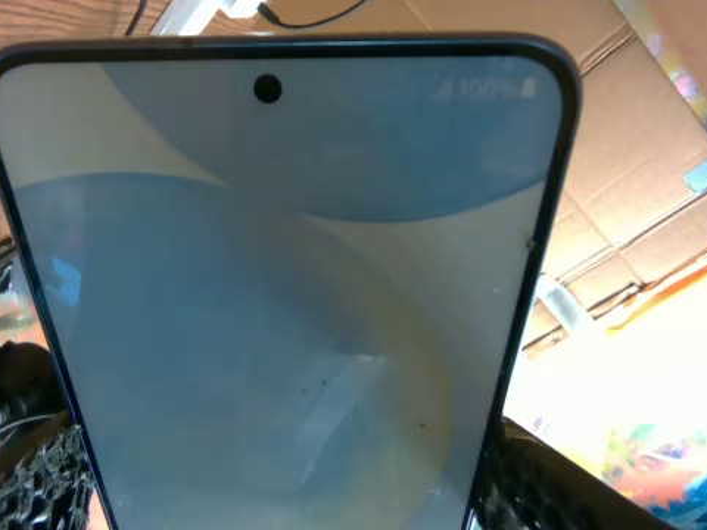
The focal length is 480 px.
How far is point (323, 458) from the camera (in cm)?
8.6
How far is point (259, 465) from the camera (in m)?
0.09
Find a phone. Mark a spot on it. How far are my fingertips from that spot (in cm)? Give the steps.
Where the fingertips would meet: pixel (289, 435), depth ≈ 9.5 cm
Phone: pixel (280, 295), depth ≈ 7.1 cm
Ahead = object depth - fingertip depth = 7.1 - 9.5 = -2.4 cm
Right of the fingertips ≈ -0.1 cm
Down from the fingertips ≈ -2.9 cm
Straight-line distance = √(ahead² + right² + down²) = √((-2.4)² + (-0.1)² + (-2.9)²) = 3.8 cm
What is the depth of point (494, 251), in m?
0.07
